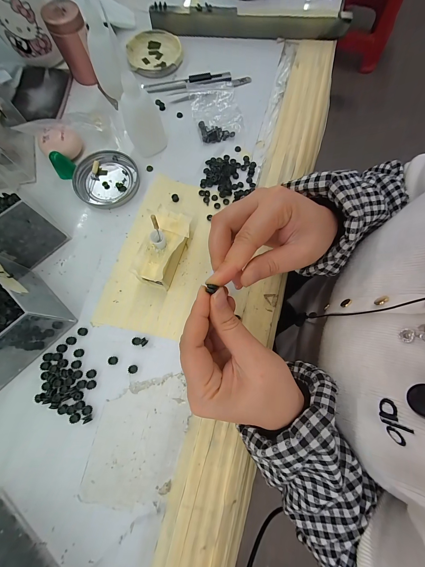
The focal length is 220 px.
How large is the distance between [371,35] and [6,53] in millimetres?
1967

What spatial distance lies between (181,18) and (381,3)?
192.3 cm

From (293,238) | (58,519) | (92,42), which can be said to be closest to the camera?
(293,238)

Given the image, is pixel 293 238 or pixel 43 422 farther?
pixel 43 422

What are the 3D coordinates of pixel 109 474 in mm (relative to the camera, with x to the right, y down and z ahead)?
(-100, 186, 212)

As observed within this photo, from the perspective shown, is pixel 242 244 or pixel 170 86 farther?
pixel 170 86

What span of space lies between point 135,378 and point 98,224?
0.19 metres

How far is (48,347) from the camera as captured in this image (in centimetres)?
24.5

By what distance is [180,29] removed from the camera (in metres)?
0.36

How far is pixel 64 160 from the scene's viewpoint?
11.48 inches

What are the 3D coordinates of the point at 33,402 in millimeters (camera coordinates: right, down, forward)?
(-179, 120, 227)

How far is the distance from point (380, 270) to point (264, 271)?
11.8 cm

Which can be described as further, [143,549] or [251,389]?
[143,549]

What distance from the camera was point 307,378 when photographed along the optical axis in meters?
0.19

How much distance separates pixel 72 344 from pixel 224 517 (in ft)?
0.75

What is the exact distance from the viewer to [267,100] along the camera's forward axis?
1.093ft

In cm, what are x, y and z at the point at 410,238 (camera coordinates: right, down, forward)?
(17.1, -3.8, 18.5)

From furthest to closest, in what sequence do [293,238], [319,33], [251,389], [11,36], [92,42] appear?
[319,33]
[11,36]
[92,42]
[293,238]
[251,389]

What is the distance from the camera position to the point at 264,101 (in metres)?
0.33

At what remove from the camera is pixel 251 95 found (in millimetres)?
336

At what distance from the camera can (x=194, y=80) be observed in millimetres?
334

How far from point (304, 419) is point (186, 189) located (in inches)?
10.98

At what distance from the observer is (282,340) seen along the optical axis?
35.7cm
